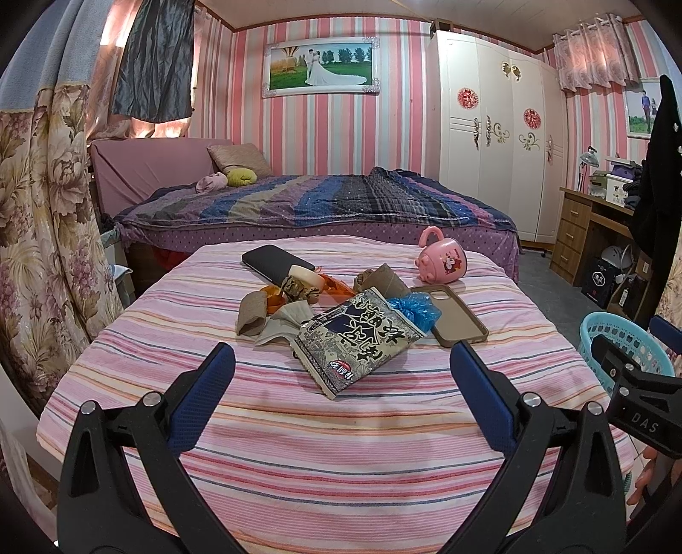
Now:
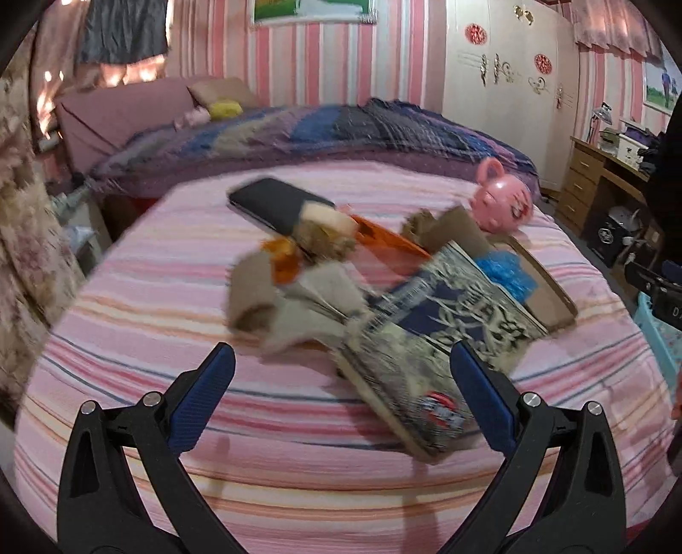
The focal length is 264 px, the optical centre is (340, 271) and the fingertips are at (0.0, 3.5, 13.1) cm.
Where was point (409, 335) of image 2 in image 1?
[330, 332]
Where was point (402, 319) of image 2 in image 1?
[327, 324]
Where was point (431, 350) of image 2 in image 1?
[341, 339]
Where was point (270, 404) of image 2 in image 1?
[255, 369]
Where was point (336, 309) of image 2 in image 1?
[297, 323]
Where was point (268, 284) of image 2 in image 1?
[261, 308]
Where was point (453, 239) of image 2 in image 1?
[373, 285]
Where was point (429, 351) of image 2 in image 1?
[340, 340]
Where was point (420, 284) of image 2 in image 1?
[341, 308]
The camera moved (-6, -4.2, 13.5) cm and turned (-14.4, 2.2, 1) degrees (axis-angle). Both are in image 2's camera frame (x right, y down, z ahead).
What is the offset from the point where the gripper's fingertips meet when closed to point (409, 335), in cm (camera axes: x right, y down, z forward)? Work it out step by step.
Match in image 1: (330, 332)
Lens distortion: small
Without the rotation = (330, 332) rotated by (14.4, -2.2, -1) degrees = (321, 265)
Disparity in x = 321 - 409 = -88 px
Pixels from centre = 321 - 340 = -19 px
Depth = (focal length * move right - pixels from centre * move ahead) / disparity = (264 * (-6) - (-19) * 13.5) / (-88) = (-1584 - (-256.5)) / (-88) = -1327.5 / (-88) = 15.1 cm
Right of the camera ~ 4.1 cm
Down from the camera ~ 3.8 cm
Offset = (right, down, depth) - fingertips = (4.1, 3.8, 15.1) - (0.0, 3.5, 13.1) = (4.1, 0.3, 2.0) cm
Between the fingers? no
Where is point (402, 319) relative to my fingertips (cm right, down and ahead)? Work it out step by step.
Match in image 1: (327, 324)
Lens distortion: small
Without the rotation = (327, 324) rotated by (14.4, -2.2, -1) degrees = (317, 257)
Disparity in x = 317 - 402 = -85 px
Pixels from centre = 317 - 340 = -23 px
Depth = (focal length * move right - pixels from centre * move ahead) / disparity = (264 * (-6) - (-23) * 13.5) / (-85) = (-1584 - (-310.5)) / (-85) = -1273.5 / (-85) = 15.0 cm
Right of the camera = (x - centre x) * depth / focal length = (402 - 340) * 15.0 / 264 = 3.5 cm
Down from the camera = (y - centre y) * depth / focal length = (319 - 271) * 15.0 / 264 = 2.7 cm
Offset = (right, down, depth) - fingertips = (3.5, 2.7, 15.0) - (0.0, 3.5, 13.1) = (3.5, -0.8, 1.9) cm
Between the fingers? no
